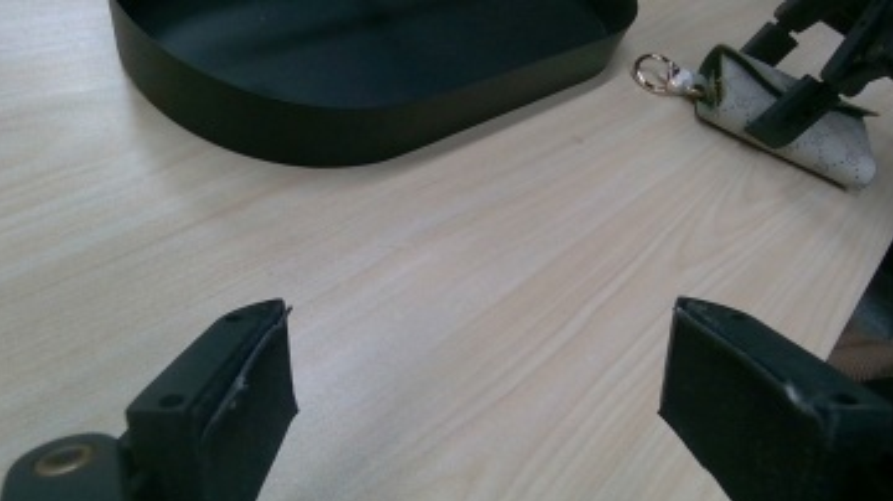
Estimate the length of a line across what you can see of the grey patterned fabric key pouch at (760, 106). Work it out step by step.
Real size ≈ 4.6 cm
Edges: (745, 141), (777, 71)
Size in the image = √((777 - 745)² + (141 - 71)²) = 77 px
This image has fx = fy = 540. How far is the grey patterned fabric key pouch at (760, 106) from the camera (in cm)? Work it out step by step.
Depth = focal length · real size / size in the image = 540 · 4.6 / 77 = 32.3 cm
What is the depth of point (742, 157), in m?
0.309
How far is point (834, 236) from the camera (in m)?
0.288
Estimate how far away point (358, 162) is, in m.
0.217
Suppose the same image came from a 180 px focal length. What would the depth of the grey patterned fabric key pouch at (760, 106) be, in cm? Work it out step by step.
Depth = focal length · real size / size in the image = 180 · 4.6 / 77 = 10.8 cm
